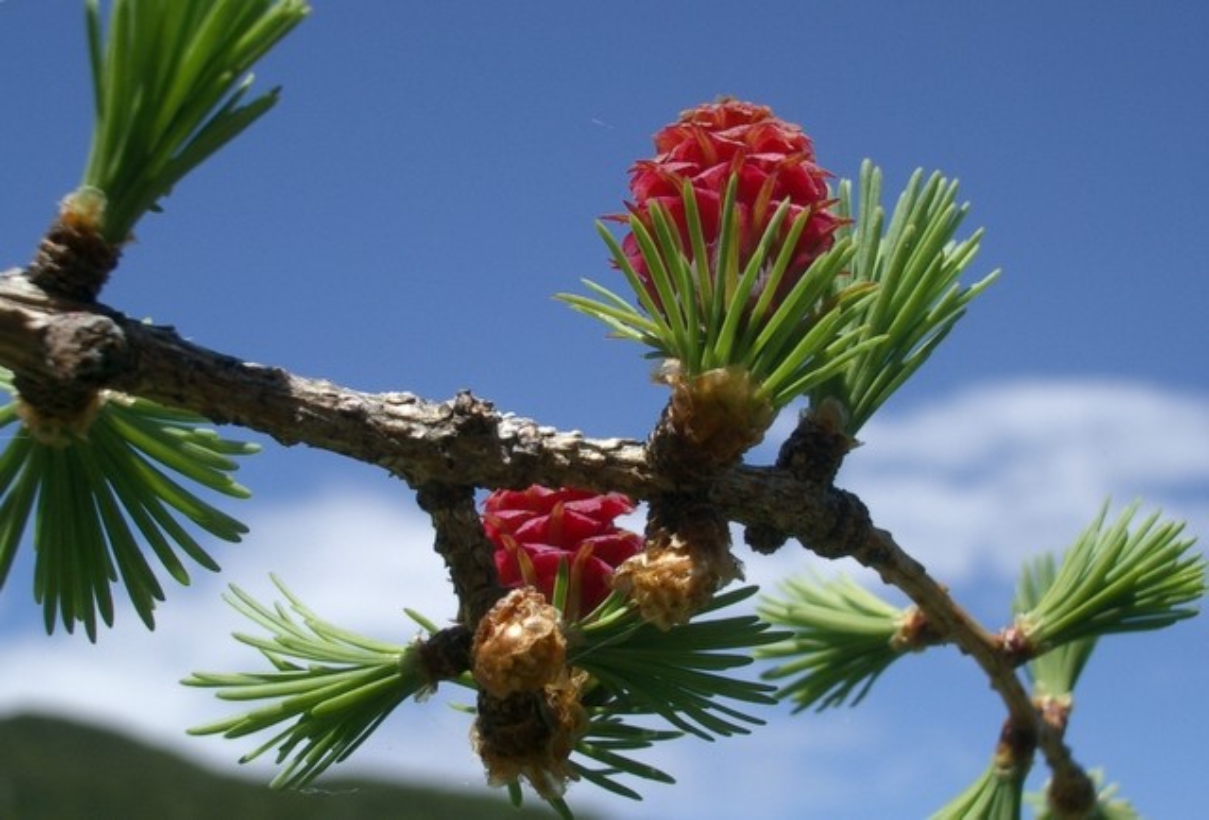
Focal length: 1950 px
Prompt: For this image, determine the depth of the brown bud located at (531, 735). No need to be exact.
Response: approximately 15 centimeters

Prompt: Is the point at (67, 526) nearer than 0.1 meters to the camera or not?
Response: no

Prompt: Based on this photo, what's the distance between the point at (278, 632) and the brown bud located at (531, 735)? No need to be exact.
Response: approximately 3 centimeters

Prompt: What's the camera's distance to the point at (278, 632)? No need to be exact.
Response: approximately 17 centimeters

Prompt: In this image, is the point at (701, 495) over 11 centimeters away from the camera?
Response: yes

